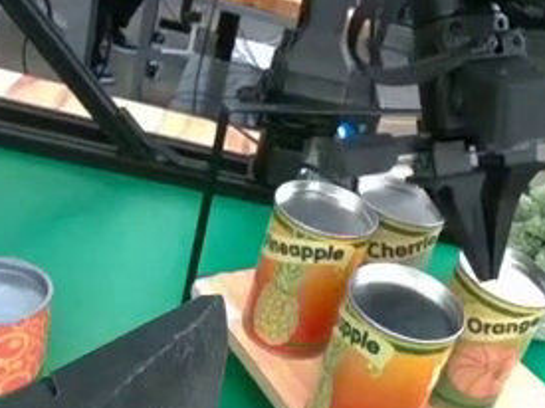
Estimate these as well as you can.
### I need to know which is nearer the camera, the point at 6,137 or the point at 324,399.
the point at 324,399

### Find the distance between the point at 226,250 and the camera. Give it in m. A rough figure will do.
0.61 m

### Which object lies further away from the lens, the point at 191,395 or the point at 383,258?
the point at 383,258

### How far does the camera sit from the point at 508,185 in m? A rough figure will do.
0.36 m

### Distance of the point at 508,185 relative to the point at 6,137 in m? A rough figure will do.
0.49 m

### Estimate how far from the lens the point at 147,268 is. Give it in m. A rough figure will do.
0.55 m

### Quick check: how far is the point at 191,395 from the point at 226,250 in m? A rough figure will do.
0.51 m

